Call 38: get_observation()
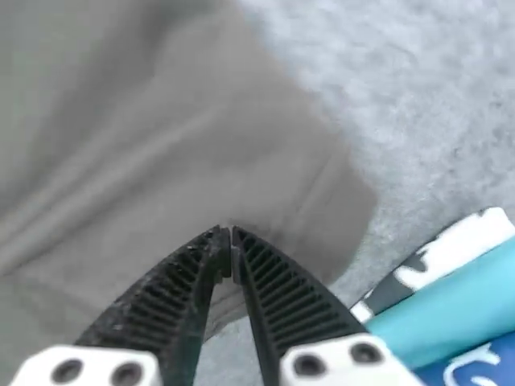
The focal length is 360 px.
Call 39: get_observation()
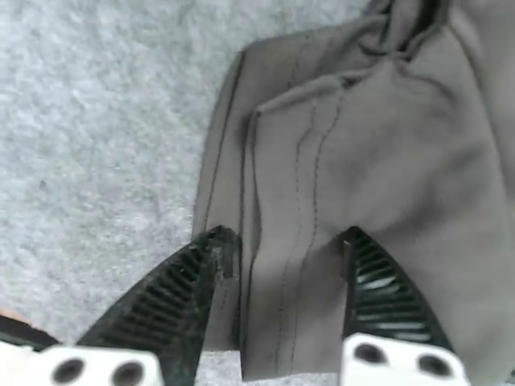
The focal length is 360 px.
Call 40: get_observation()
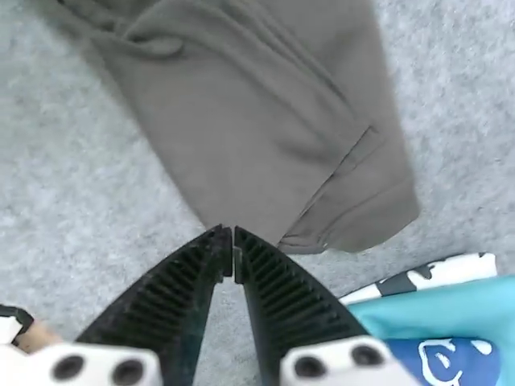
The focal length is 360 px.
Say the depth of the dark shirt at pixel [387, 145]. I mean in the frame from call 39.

0.100 meters

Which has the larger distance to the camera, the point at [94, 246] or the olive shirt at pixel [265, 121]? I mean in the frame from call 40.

the point at [94, 246]

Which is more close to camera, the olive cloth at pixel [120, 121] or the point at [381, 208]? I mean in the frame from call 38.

the olive cloth at pixel [120, 121]

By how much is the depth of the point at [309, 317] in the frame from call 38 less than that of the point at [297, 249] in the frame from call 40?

0.137 meters

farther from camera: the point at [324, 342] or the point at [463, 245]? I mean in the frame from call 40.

the point at [463, 245]

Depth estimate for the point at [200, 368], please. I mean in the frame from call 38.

0.180 meters

